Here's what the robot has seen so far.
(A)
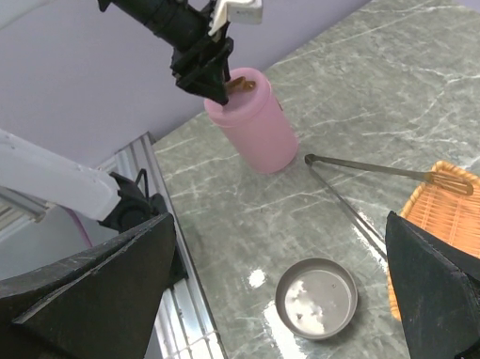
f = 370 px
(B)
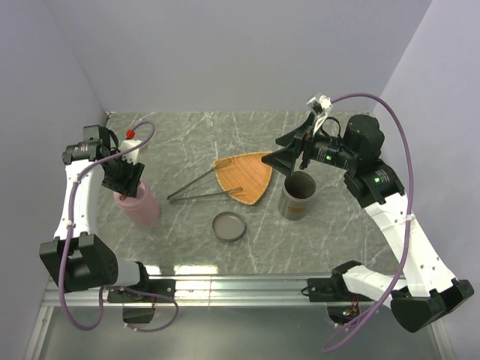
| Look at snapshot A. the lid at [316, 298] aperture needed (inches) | 4.3 |
